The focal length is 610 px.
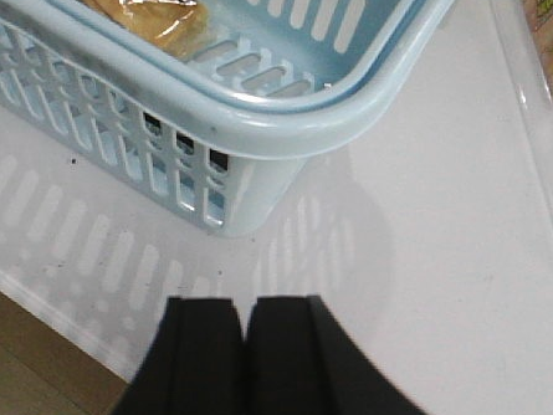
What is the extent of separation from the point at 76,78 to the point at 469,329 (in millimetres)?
283

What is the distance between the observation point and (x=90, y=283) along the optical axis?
0.37 meters

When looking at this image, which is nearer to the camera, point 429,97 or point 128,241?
point 128,241

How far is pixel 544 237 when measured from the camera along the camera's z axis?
17.48 inches

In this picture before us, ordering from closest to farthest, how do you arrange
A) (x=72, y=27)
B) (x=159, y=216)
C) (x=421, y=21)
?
(x=72, y=27)
(x=421, y=21)
(x=159, y=216)

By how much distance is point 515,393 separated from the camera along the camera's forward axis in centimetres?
39.0

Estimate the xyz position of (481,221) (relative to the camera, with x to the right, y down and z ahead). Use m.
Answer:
(0.142, 0.010, 0.442)

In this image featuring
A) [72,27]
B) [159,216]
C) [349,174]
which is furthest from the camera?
[349,174]

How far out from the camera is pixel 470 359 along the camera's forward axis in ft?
1.30

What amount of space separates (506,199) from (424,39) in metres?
0.22

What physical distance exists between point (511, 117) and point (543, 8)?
9.7cm

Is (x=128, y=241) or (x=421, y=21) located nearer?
(x=421, y=21)

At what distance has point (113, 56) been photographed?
22.7cm

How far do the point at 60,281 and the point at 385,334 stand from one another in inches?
8.05

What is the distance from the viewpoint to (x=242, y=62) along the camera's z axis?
0.46 m

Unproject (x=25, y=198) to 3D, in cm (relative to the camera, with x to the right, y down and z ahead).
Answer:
(-16.4, -0.6, 39.1)

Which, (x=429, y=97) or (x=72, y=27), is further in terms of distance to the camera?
(x=429, y=97)

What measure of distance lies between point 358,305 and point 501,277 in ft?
0.33

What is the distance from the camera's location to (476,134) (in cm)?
47.6

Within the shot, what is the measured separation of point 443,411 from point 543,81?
0.928 ft

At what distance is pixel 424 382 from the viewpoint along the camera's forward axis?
38.4 cm

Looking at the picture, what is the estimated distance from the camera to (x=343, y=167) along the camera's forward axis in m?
0.44

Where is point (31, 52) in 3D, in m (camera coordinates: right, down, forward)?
(-0.134, -0.085, 0.325)
